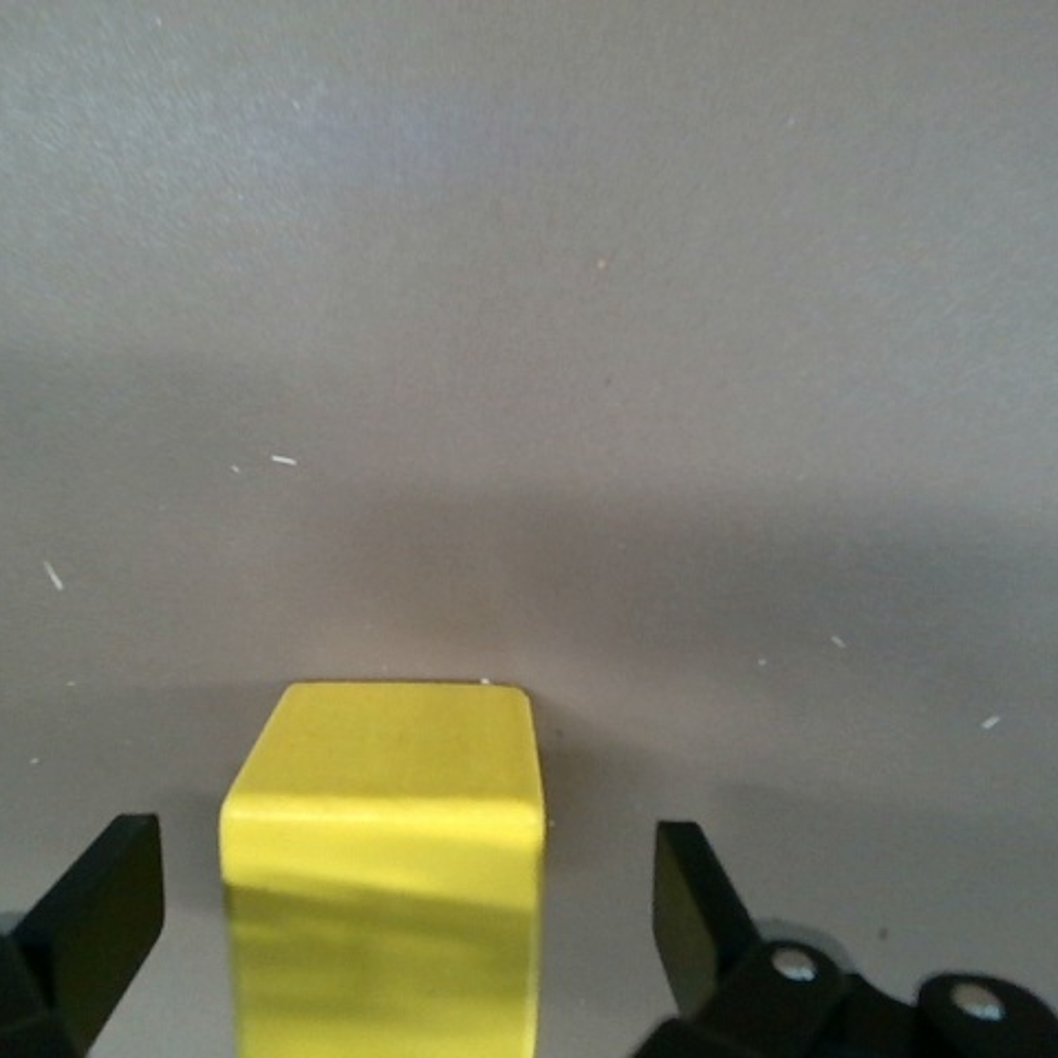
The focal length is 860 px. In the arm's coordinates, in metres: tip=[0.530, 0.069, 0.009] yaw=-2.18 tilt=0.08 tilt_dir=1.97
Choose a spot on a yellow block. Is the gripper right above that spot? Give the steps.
Yellow block: pixel (382, 810)
Where the gripper would land: (416, 842)
Offset right in the image ≈ -0.002 m
Offset up in the image ≈ 0.023 m
Image right, in the arm's axes = (cos(yaw), sin(yaw)) = (cos(-2.18), sin(-2.18)) = (-0.572, -0.820)
Image up, in the arm's axes = (-sin(yaw), cos(yaw)) = (0.820, -0.572)
Move = offset right × image right + offset up × image up = -0.002 × (-0.572, -0.820) + 0.023 × (0.820, -0.572) = (0.020, -0.012) m
Goal = tip + move = (0.530, 0.069) + (0.020, -0.012) = (0.550, 0.057) m
Length of the move = √(0.020² + (-0.012)²) = 0.023 m
Lined up (within 0.02 m)? 0.023 ≥ 0.02, so no
